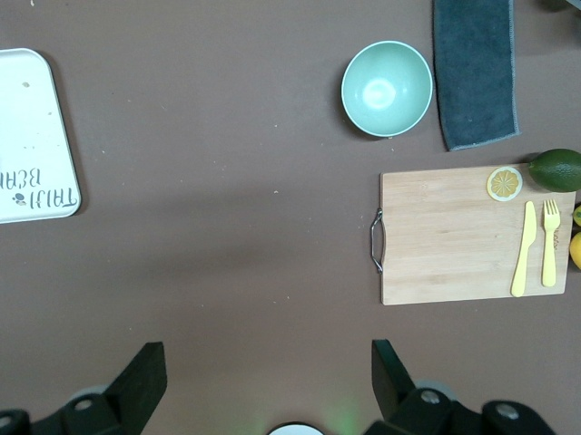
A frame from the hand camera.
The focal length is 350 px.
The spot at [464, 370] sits 671 mm from the camera.
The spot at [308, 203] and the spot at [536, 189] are 385 mm apart.
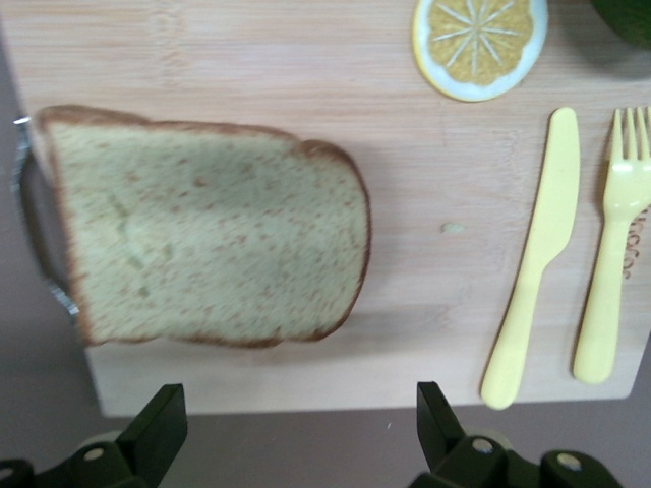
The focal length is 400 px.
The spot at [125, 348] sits 222 mm from the camera.
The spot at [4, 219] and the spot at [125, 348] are 91 mm apart.
